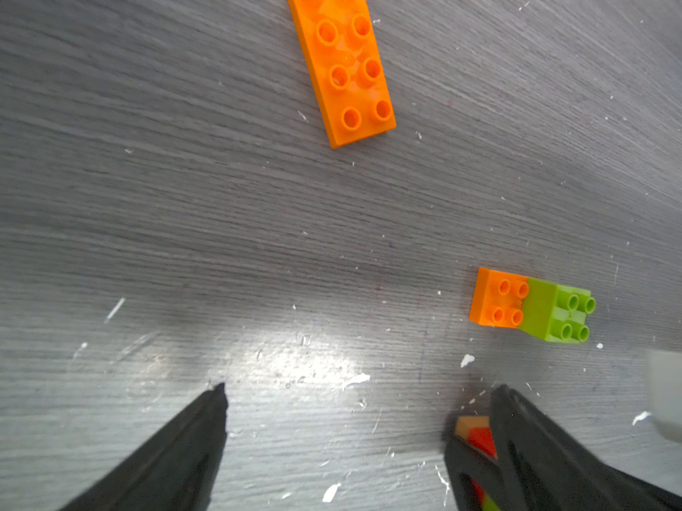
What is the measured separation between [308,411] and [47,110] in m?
0.155

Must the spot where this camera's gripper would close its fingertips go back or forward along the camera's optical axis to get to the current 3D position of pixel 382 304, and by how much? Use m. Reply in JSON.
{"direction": "forward", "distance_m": 0.057}

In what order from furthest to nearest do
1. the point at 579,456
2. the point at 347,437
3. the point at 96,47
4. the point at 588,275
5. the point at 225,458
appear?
the point at 588,275 → the point at 347,437 → the point at 225,458 → the point at 96,47 → the point at 579,456

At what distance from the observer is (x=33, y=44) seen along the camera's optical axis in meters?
0.097

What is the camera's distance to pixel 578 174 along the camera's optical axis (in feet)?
0.629

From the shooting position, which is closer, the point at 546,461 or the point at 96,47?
the point at 546,461

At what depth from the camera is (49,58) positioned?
99 mm

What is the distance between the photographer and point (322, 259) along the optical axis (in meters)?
0.140

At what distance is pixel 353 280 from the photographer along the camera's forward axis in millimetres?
147

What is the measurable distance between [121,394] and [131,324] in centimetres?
2.7

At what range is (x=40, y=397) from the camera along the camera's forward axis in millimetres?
112

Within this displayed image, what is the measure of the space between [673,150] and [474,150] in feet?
0.718

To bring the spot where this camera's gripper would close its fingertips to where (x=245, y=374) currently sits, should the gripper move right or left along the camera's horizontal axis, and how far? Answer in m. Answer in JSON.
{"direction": "left", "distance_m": 0.048}

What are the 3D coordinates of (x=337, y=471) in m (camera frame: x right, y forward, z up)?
(-0.002, 0.159, -0.110)

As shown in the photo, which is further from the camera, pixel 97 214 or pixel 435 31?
pixel 435 31

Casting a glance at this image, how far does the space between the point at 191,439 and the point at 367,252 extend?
0.098 meters

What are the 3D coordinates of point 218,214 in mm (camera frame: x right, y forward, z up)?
(-51, 122, 17)

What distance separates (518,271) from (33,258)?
0.239m

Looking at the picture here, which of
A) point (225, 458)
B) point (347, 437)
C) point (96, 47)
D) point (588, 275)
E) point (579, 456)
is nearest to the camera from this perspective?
point (579, 456)

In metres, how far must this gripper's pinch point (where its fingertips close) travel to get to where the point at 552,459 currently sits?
0.055

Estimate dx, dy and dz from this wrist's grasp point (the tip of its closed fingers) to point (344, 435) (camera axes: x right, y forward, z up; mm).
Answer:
(-2, 61, -43)

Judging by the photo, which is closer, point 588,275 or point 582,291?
point 582,291

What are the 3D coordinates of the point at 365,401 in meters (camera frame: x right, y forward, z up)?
(0.014, 0.159, -0.075)

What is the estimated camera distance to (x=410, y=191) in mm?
151

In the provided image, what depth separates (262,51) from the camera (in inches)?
4.67

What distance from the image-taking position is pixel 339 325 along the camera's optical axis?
148 mm
